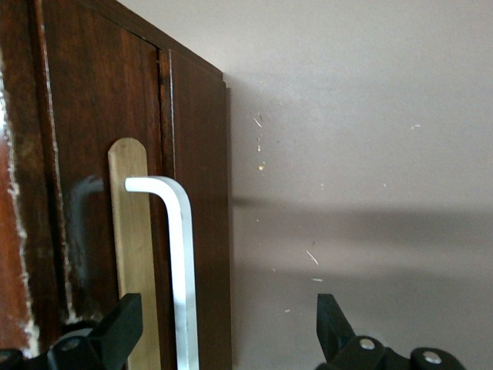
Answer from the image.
How far left/right, up/down and in/out from the fingertips is the white bar handle at pixel 178,262 (centimeters)? Format: JSON Count left and up and forward as positive.
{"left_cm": 2.6, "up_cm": 2.5, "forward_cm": -0.7}
